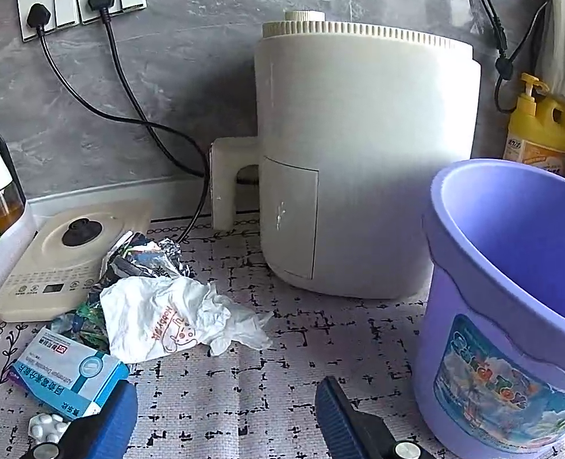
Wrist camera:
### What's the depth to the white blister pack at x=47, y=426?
0.192 m or so.

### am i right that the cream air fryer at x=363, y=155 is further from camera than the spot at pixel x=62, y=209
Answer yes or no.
no

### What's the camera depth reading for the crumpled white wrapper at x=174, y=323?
About 0.268 m from the camera.

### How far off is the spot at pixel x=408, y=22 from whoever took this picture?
The depth is 0.417 m.

